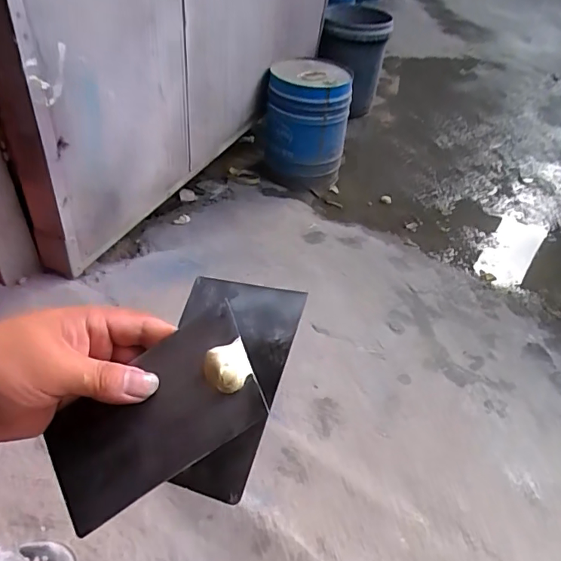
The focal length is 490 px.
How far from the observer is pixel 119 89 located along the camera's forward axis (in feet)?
3.267

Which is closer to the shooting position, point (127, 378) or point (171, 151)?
point (127, 378)

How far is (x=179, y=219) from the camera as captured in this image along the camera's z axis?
145.7 centimetres

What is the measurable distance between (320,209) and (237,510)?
107.2 centimetres

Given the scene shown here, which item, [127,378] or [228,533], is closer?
[127,378]

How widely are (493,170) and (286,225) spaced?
980 millimetres

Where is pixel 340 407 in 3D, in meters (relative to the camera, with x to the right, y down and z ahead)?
(0.106, 0.226, 0.872)

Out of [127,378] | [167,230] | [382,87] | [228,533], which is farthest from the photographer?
[382,87]

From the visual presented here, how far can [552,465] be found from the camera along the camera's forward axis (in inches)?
33.36

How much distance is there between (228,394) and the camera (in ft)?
0.929

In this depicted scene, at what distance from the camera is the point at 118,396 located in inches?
11.11

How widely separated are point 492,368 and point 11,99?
1035 mm

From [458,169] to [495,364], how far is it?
42.26 inches

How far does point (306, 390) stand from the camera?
35.03 inches

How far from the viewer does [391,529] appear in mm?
703

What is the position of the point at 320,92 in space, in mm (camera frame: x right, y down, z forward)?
(124, -579, 1512)

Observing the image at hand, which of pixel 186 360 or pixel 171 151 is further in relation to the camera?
pixel 171 151

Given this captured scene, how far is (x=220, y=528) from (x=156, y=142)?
33.37 inches

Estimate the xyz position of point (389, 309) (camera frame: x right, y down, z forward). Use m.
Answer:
(0.259, 0.069, 1.167)

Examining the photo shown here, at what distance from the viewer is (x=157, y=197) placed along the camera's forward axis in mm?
1211

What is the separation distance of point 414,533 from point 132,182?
0.907 meters

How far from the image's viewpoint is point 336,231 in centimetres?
150.1

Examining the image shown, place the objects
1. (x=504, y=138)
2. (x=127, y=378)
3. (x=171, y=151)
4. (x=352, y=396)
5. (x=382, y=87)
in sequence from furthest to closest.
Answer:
1. (x=382, y=87)
2. (x=504, y=138)
3. (x=171, y=151)
4. (x=352, y=396)
5. (x=127, y=378)
